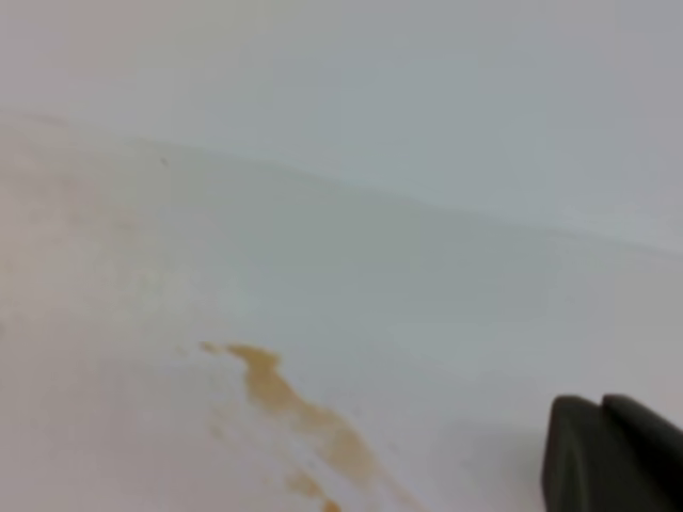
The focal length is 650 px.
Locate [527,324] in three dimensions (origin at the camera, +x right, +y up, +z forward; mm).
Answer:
(185, -47, 610)

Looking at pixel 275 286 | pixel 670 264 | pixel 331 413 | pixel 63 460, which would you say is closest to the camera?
pixel 63 460

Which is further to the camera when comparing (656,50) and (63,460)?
(656,50)

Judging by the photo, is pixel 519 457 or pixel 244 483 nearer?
pixel 244 483

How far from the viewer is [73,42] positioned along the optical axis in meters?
0.58

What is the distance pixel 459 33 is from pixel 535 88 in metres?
0.10

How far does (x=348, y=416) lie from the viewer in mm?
460

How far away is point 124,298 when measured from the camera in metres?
0.48

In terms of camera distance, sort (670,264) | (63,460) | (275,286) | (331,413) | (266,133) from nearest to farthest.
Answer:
(63,460) → (331,413) → (275,286) → (266,133) → (670,264)

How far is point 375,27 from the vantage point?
59.4 cm

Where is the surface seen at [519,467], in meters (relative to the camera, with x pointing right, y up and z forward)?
(0.137, -0.140, 0.473)

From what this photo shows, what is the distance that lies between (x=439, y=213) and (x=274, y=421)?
0.35 meters

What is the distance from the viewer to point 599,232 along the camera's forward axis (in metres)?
0.74

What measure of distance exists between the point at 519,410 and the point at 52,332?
35.3 centimetres

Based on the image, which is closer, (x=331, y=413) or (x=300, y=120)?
(x=331, y=413)

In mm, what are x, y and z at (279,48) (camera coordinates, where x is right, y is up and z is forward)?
(-47, 208, 598)

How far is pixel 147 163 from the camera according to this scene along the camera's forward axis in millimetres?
626

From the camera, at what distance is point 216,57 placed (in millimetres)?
598

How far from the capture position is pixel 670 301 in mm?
723

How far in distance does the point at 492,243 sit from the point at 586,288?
10.8 centimetres

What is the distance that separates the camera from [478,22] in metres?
0.60

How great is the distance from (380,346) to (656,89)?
38.6cm

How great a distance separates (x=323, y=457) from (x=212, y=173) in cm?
33.0
